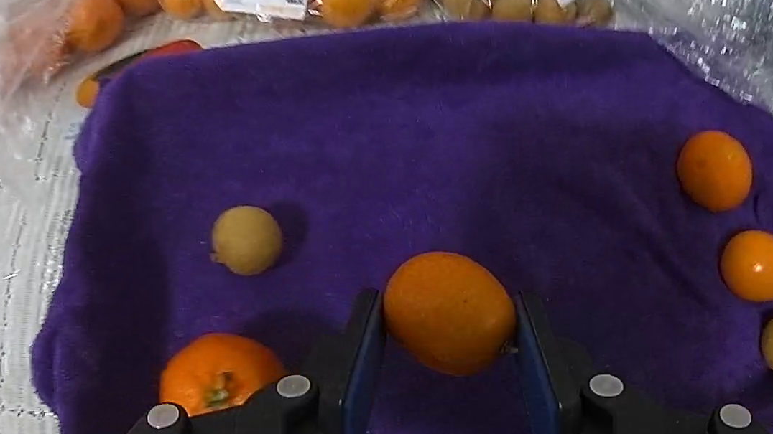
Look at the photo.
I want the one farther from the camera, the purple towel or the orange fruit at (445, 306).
The purple towel
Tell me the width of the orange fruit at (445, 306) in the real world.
About 3.4cm
